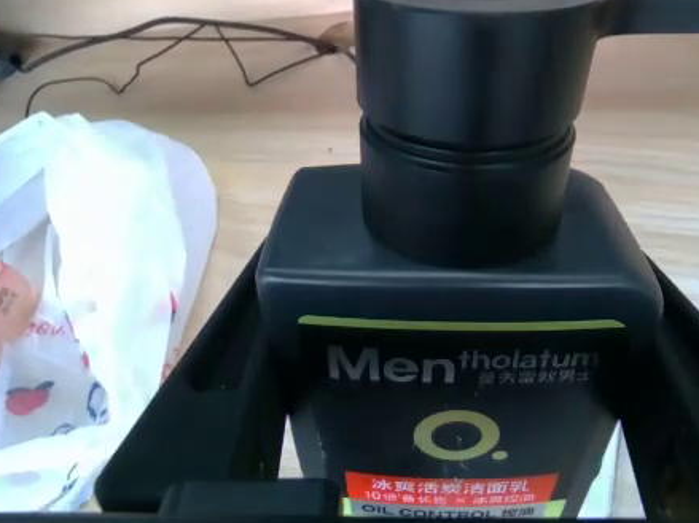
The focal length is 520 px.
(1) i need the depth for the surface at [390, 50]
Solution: 69 mm
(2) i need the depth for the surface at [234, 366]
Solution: 92 mm
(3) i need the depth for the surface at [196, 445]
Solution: 75 mm
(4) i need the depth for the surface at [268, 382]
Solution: 91 mm
